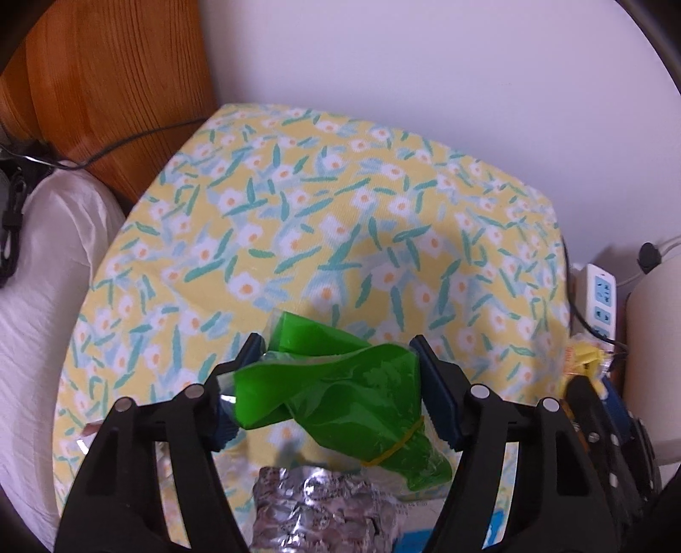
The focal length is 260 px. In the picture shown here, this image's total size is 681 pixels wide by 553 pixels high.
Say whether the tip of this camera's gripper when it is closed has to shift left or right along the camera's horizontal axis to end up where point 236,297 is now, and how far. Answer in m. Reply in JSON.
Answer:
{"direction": "left", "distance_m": 0.059}

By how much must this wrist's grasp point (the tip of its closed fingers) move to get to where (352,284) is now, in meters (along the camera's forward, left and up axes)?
(0.028, -0.010, 0.030)

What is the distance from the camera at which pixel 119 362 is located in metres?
0.12

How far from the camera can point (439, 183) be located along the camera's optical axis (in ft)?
0.65

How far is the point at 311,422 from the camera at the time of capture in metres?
0.07

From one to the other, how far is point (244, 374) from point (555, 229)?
0.986ft

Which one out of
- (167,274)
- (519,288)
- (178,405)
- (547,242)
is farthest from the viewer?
(547,242)

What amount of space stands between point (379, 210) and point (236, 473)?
0.638 feet

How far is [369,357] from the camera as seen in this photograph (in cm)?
8.5

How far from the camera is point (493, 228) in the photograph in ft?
0.61

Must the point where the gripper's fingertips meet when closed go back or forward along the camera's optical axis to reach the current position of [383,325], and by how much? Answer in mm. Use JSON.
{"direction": "forward", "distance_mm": 21}

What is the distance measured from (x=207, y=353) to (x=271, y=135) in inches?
7.17

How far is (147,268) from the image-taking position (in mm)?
147

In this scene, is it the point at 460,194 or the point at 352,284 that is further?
the point at 460,194

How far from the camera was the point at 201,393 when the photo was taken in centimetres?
7.1

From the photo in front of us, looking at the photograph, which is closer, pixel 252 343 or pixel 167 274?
pixel 252 343

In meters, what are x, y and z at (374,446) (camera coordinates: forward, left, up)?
(0.078, -0.014, -0.060)

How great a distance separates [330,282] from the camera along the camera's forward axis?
0.16 m

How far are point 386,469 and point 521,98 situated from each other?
0.31 m

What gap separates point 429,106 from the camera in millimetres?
212

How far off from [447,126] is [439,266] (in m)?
0.17

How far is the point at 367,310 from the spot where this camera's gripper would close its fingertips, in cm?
3.3

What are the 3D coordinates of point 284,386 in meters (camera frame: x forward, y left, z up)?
(0.070, 0.015, -0.032)

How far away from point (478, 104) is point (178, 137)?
1.010ft

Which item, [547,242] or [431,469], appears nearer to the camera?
[431,469]

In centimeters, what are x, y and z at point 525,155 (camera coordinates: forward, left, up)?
(21.5, -21.5, 13.8)

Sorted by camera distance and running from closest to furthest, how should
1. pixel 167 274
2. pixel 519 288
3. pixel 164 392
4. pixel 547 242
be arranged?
pixel 164 392
pixel 167 274
pixel 519 288
pixel 547 242
